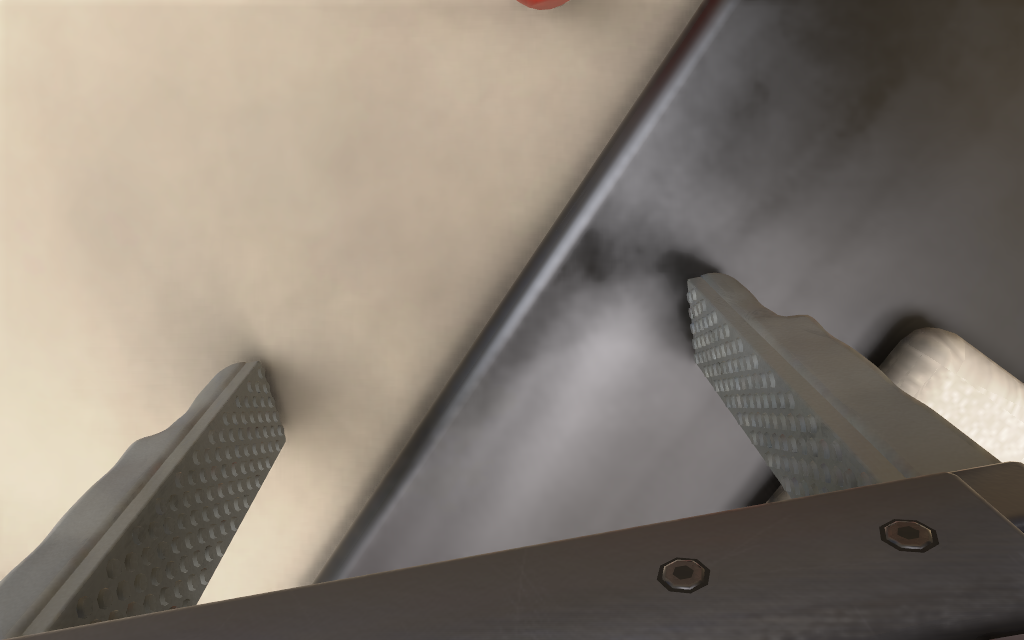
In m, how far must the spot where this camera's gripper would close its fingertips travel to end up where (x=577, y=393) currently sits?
0.03

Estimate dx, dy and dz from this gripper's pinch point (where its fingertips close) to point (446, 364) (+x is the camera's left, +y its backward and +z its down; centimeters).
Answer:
(1.0, -0.9, 0.1)

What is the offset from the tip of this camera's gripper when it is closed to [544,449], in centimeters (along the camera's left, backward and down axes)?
(-1.7, -0.5, 2.4)

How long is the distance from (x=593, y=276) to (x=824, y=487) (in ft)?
0.27

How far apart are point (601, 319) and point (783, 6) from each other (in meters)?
0.08

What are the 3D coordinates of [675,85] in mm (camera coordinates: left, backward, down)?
(-38, -165, -54)

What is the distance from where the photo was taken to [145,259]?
177mm

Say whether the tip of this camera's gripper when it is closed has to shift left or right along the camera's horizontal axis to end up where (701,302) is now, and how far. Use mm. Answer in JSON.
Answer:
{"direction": "right", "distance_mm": 52}

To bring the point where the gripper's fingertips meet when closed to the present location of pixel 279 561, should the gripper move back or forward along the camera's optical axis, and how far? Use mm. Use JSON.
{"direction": "forward", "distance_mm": 23}

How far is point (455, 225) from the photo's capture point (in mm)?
182

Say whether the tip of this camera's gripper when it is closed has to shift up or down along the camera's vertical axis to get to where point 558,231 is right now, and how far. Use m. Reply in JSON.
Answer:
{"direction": "up", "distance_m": 0.032}

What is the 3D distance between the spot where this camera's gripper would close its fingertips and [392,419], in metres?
0.03

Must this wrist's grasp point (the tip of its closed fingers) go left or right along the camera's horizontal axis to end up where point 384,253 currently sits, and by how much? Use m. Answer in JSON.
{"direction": "left", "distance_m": 0.024}

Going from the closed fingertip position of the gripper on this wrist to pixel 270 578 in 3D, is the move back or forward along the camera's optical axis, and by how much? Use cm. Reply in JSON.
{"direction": "forward", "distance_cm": 2.5}

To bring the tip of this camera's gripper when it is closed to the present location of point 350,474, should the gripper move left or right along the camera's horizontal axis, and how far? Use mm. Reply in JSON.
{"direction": "left", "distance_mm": 37}

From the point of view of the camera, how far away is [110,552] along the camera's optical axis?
0.11m

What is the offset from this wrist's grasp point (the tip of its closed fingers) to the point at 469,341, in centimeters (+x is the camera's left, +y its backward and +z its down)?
(0.3, -0.8, -0.5)

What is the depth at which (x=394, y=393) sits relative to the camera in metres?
0.20

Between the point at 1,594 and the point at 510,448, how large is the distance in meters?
0.11

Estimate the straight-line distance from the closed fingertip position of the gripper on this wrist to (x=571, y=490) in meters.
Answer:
0.04
